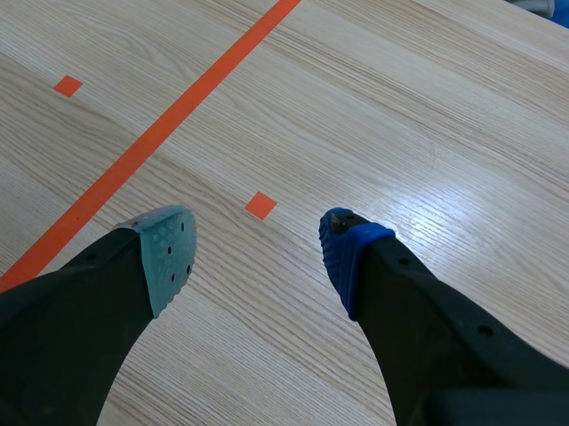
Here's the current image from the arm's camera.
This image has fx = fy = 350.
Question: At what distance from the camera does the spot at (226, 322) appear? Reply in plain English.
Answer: 25.6 centimeters.

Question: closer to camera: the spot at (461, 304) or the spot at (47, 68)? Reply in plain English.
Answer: It's the spot at (461, 304).

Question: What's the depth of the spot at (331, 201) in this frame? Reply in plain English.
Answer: It's 30.2 centimeters away.

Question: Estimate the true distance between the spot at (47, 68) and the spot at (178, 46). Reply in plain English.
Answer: I'd say 12.4 centimeters.

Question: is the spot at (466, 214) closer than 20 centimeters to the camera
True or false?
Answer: false

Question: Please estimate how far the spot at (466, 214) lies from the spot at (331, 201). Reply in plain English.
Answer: The distance is about 12.3 centimeters.

